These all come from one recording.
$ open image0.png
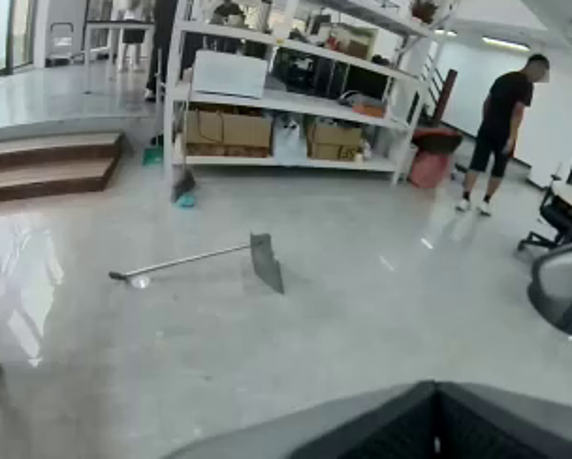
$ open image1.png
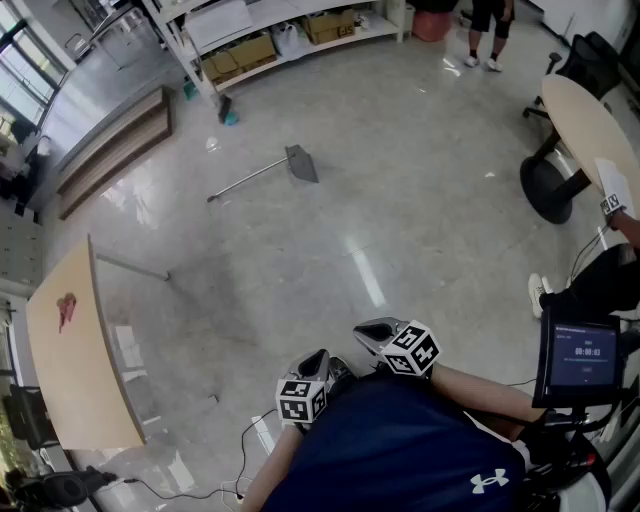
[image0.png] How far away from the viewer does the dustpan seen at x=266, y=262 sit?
1.346 metres
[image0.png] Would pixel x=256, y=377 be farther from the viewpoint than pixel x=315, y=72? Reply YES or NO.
NO
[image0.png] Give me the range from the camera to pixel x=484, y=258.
1.654 metres
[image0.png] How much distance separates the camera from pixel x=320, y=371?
0.989 metres
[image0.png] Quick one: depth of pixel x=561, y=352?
0.930 metres
